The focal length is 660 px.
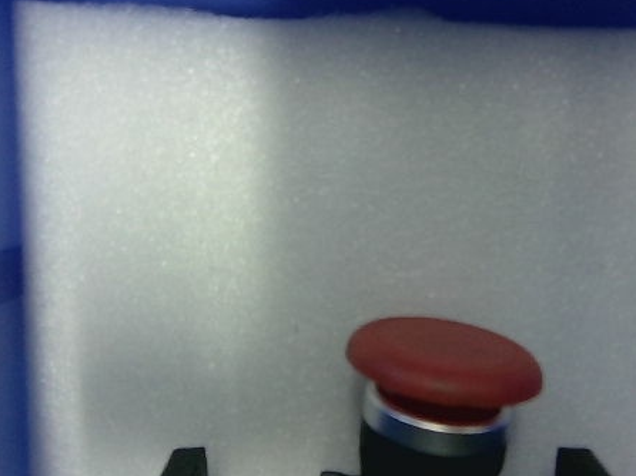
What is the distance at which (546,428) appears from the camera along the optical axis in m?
0.160

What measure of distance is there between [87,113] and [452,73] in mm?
83

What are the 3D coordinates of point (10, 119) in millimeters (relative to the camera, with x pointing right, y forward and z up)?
(-68, 147, 26)

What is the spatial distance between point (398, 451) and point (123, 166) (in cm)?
8.6

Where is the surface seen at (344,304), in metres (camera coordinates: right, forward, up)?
(0.006, 0.156, -0.016)

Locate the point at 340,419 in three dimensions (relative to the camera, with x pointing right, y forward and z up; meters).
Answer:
(0.005, 0.160, -0.044)

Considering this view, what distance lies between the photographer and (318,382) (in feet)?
0.521

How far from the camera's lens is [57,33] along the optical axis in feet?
0.486

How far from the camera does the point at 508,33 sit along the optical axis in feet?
0.487

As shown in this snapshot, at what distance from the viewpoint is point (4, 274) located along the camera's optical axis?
14.8 cm

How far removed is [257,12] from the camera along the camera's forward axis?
15.0cm

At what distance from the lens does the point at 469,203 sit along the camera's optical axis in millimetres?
153

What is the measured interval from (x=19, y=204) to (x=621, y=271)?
14.0cm

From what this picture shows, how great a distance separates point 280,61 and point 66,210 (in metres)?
0.059

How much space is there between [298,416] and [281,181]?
0.057 meters

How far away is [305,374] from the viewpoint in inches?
6.24

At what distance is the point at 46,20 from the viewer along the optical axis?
0.148m

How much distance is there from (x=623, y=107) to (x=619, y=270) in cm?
3.8
